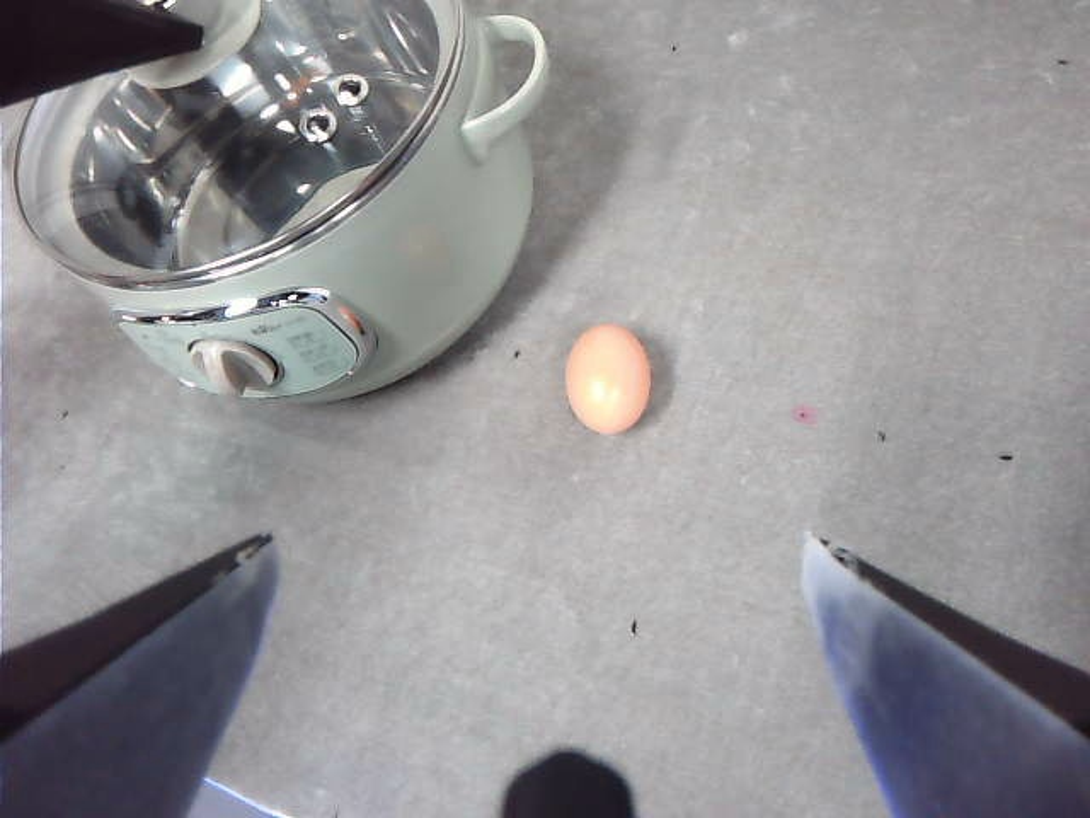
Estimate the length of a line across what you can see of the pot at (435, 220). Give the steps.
Real size ~ 25.0 cm
Edge pixels: (16, 201), (530, 201)
Size in the image = 530 - 16 = 514 px
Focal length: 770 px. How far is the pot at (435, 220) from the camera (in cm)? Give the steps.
Depth = focal length * real size / size in the image = 770 * 25.0 / 514 = 37.5 cm
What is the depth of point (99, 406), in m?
0.487
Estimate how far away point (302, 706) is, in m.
0.376
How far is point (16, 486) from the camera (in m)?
0.474
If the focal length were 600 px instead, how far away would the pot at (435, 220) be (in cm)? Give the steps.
Depth = focal length * real size / size in the image = 600 * 25.0 / 514 = 29.2 cm
